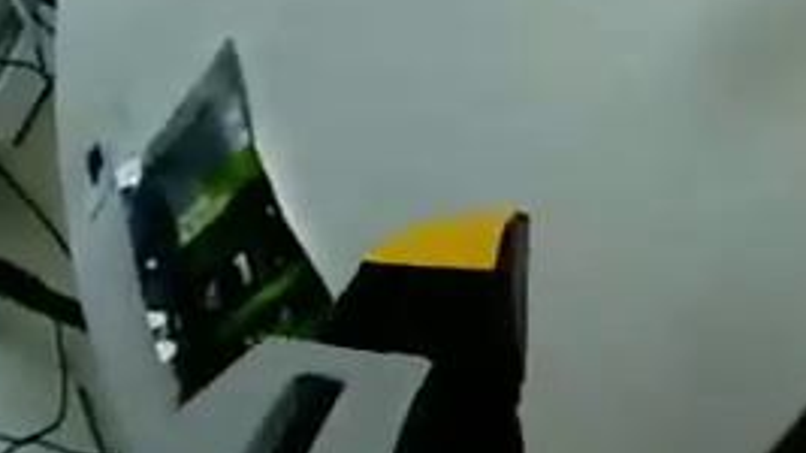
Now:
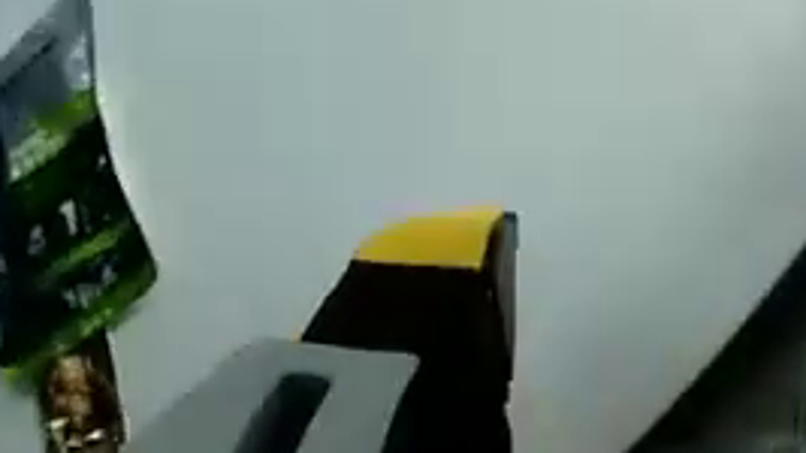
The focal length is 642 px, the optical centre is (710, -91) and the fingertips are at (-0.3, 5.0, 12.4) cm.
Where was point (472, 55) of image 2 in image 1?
[618, 52]
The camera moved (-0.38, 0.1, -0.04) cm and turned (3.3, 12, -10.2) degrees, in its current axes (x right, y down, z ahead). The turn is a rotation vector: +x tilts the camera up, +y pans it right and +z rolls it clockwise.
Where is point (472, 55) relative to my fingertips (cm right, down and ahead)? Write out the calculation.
Match in image 1: (618, 52)
Lens distortion: too large to triangulate
Depth ≈ 18.6 cm
Right of the camera ≈ -7.4 cm
Down from the camera ≈ 4.5 cm
From the fingertips = (right, down, depth) − fingertips = (-7.4, 4.5, 18.6) − (-0.3, 5.0, 12.4) = (-7.1, -0.5, 6.2) cm
Between the fingers? no
